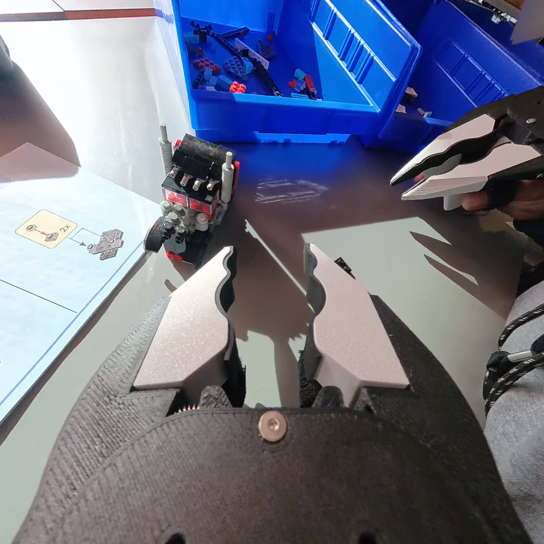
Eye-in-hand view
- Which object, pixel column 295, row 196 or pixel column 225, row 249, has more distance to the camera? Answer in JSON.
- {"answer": "pixel column 295, row 196"}
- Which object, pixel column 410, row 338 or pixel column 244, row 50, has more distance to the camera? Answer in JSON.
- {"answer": "pixel column 244, row 50"}
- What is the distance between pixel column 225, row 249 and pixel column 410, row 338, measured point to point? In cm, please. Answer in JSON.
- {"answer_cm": 9}
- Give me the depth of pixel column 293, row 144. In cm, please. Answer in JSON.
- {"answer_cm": 27}
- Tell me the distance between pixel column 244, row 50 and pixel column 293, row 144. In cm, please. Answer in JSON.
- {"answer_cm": 18}
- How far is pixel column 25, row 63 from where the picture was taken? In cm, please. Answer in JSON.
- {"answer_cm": 22}
